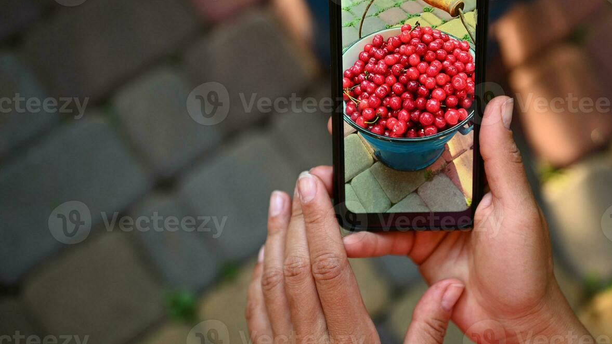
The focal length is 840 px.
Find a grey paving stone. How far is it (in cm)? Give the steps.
Pixel: (108, 39)
Opposite edges: (33, 67), (191, 7)
Apparent span = √((191 - 33)² + (67 - 7)²) = 169 px
Real span ≈ 13.0 cm
Depth = focal length · real span / apparent span = 840 · 13.0 / 169 = 64.6 cm
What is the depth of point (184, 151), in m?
0.629
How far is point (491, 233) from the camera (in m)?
0.493
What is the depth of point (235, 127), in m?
0.630
